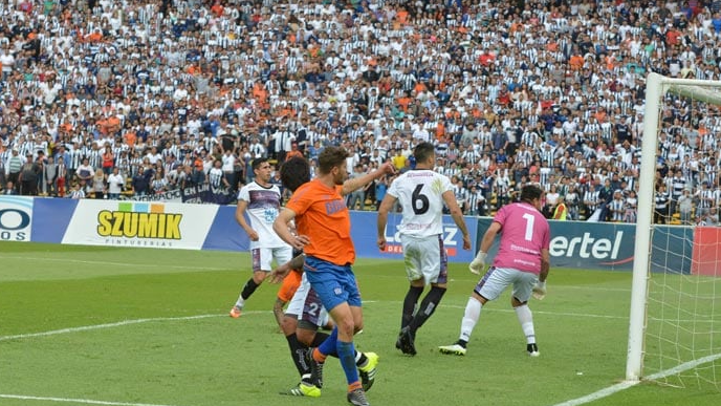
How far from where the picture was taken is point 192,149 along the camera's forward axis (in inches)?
1531

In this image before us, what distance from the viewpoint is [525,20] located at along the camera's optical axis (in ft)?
136

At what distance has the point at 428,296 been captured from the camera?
13310 millimetres

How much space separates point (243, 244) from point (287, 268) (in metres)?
21.9

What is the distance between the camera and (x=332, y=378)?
1108 centimetres

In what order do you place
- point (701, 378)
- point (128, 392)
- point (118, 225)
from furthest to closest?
point (118, 225), point (701, 378), point (128, 392)

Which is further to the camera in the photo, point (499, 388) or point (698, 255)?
point (698, 255)

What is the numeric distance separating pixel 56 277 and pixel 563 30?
22.8 meters

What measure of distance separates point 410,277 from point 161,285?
8.52 meters

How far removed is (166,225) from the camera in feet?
106

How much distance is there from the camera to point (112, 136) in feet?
135

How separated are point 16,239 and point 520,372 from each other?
24260 millimetres

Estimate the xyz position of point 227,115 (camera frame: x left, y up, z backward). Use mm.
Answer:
(4274, 2804, -40406)

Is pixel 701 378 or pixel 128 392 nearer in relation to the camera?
pixel 128 392

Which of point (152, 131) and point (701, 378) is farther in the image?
point (152, 131)

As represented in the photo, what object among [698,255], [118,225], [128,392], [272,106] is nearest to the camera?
[128,392]

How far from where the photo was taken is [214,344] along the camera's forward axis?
13229 millimetres

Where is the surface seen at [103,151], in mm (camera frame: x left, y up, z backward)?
(8019, 1601, -39042)

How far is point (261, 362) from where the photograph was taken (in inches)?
470

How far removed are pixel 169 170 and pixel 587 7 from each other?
1470cm

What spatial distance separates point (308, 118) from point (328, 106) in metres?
1.05

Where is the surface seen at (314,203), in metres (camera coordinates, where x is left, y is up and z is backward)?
(0.36, 0.00, -9.78)

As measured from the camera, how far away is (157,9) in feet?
154
